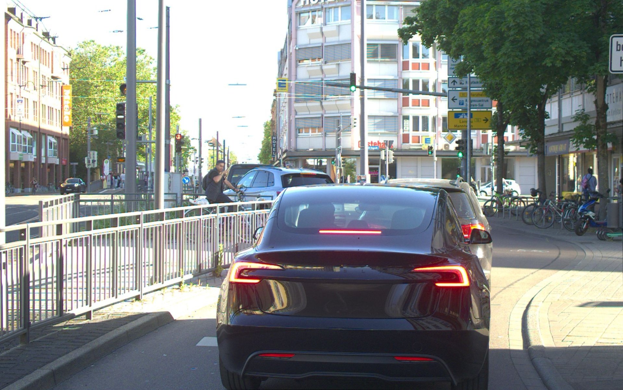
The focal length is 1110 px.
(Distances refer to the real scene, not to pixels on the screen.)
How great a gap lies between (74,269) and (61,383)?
7.08 feet

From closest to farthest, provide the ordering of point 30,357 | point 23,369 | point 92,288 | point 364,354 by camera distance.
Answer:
point 364,354 → point 23,369 → point 30,357 → point 92,288

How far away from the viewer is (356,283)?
6859 millimetres

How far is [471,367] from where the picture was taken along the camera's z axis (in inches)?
270

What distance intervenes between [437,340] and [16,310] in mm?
3491

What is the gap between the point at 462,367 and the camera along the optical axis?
689 cm

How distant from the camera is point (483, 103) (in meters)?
48.9

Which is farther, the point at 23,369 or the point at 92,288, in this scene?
the point at 92,288

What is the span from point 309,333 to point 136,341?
133 inches

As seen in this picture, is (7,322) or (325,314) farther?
(7,322)

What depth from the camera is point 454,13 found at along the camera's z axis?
3672 centimetres

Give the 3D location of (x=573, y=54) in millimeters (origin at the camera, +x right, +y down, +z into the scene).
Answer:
(6468, -3327, 27237)

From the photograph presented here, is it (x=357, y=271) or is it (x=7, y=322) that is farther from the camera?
(x=7, y=322)

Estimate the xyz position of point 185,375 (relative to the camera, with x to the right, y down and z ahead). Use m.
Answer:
(-0.95, 1.40, 8.49)

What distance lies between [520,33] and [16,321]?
2115 centimetres

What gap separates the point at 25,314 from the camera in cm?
878

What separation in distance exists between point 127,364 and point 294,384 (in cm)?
241

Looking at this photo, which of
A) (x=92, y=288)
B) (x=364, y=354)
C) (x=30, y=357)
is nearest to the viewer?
(x=364, y=354)

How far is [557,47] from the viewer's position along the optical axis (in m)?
27.8

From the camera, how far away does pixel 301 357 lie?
6.79 m

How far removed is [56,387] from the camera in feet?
25.2

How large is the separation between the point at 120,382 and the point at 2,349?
895 millimetres

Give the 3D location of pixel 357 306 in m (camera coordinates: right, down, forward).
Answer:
(0.30, 0.71, 6.84)
